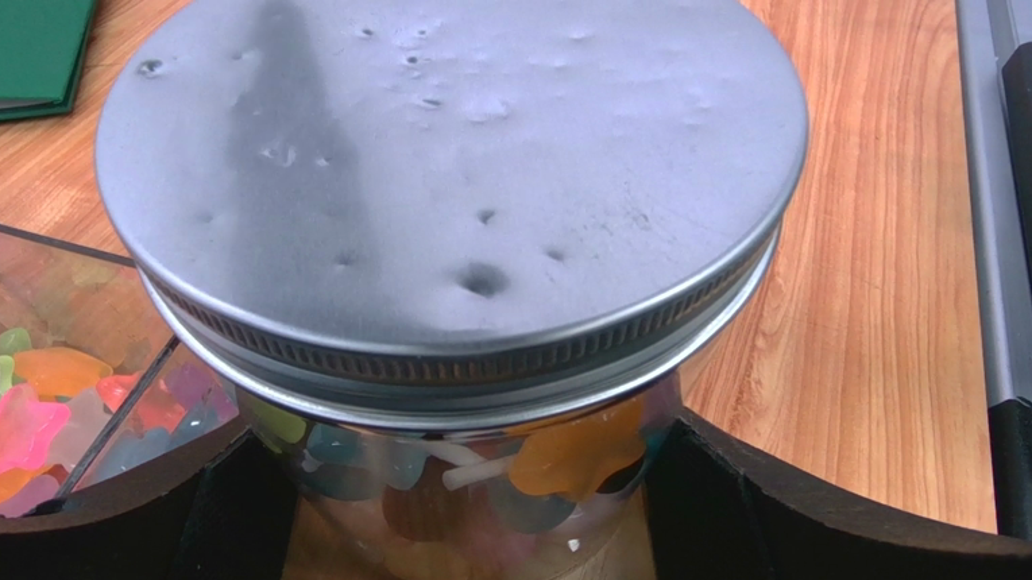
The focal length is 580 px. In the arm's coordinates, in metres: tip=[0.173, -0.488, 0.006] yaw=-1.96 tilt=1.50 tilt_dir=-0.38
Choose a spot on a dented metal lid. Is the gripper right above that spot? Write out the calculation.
Dented metal lid: at (447, 177)
Where the gripper would land: (473, 401)
Gap right in the picture ~ 0.002 m
Gap up in the picture ~ -0.026 m (as if seen from straight overhead; perspective puts the point's pixel above the landing spot)
Picture right, in the arm's axes = (cos(yaw), sin(yaw)) = (cos(-1.96), sin(-1.96)) = (-0.379, -0.925)
Picture up, in the arm's axes = (-sin(yaw), cos(yaw)) = (0.925, -0.379)
Move = gap right * picture right + gap up * picture up = 0.002 * (-0.379, -0.925) + (-0.026) * (0.925, -0.379) = (-0.025, 0.008) m
Goal = tip + move = (0.173, -0.488) + (-0.025, 0.008) = (0.148, -0.480) m
Distance to move = sqrt((-0.025)**2 + 0.008**2) = 0.026 m
Lined up (within 0.02 m)? 0.026 >= 0.02, so no
